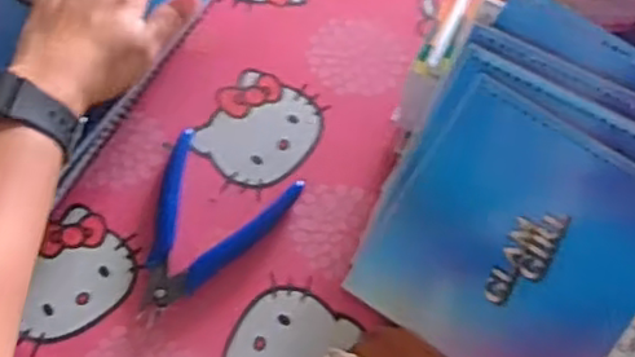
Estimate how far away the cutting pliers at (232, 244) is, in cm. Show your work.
Opposite edges: (145, 305), (303, 181)
Physical size across the line of sight ≈ 12.0 cm
Apparent size = √((303 − 145)² + (305 − 181)²) = 201 px
Focal length ≈ 820 px
Depth = focal length × physical size / apparent size = 820 × 12.0 / 201 = 49.0 cm
